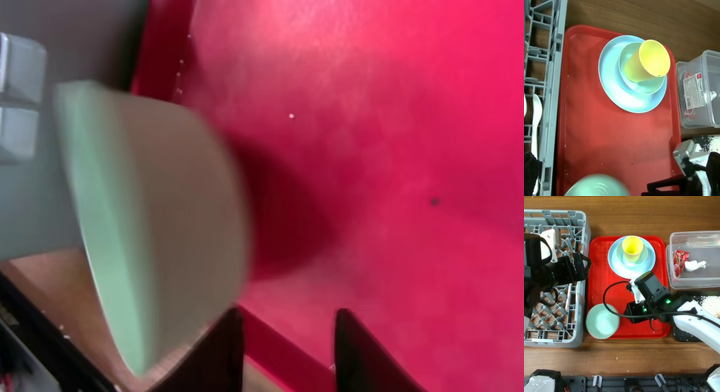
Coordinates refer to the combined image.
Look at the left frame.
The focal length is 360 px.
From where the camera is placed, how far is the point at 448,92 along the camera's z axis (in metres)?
0.127

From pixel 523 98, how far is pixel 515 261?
58 mm

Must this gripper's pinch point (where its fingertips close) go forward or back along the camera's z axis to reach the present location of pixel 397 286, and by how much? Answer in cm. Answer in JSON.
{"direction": "forward", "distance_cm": 5.1}

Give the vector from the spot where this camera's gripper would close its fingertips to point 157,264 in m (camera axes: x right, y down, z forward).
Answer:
(-0.039, -0.013, 0.019)

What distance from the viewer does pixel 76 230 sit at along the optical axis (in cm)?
23.2

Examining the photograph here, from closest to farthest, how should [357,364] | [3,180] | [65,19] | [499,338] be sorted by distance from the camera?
[357,364] → [499,338] → [65,19] → [3,180]

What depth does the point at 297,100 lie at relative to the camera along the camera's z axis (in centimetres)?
16.0

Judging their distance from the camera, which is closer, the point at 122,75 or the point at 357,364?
the point at 357,364

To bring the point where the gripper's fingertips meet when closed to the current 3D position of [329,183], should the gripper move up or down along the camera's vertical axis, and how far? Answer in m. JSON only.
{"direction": "up", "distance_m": 0.040}

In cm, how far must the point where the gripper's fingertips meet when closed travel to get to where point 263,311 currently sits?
9.4

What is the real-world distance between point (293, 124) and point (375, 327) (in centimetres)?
9.9

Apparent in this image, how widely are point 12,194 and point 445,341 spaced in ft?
0.717

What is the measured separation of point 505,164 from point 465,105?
26 millimetres

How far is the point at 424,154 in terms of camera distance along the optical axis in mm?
134

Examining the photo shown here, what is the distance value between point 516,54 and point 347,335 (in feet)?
0.365

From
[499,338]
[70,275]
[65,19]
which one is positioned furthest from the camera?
[70,275]

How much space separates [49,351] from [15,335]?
2.9 centimetres

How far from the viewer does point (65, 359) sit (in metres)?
0.284

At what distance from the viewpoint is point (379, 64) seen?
139 millimetres

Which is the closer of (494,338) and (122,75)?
(494,338)

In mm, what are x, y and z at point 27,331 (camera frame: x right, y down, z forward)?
(-186, 109, 296)

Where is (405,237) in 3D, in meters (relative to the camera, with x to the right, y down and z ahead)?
(0.059, 0.017, 0.141)

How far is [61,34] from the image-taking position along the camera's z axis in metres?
0.168

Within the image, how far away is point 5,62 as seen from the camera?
0.161 m

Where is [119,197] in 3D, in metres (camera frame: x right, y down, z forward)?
(-0.043, 0.001, 0.112)

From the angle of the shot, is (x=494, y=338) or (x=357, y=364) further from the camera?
(x=494, y=338)

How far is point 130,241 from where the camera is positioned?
0.365 feet
